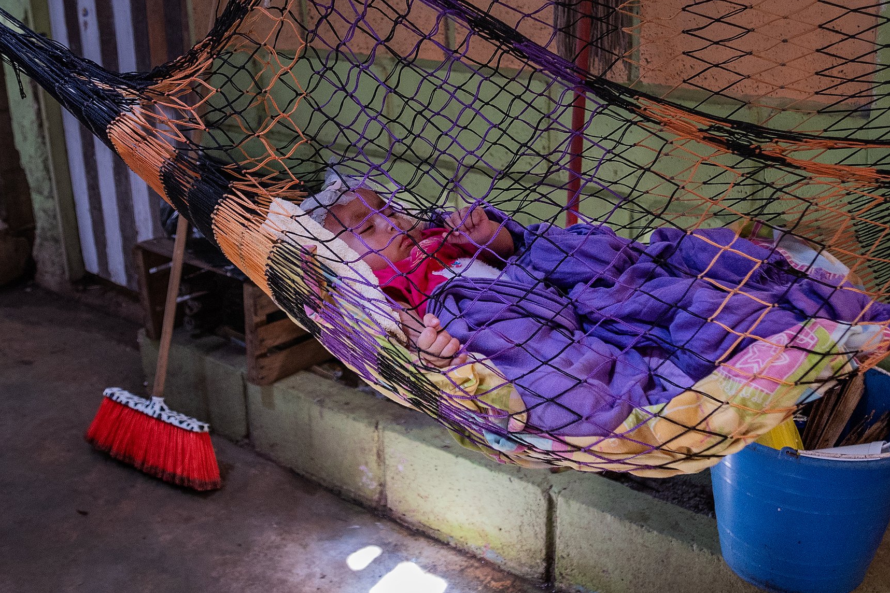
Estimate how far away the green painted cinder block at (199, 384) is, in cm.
232.4
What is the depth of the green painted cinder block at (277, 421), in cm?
217.2
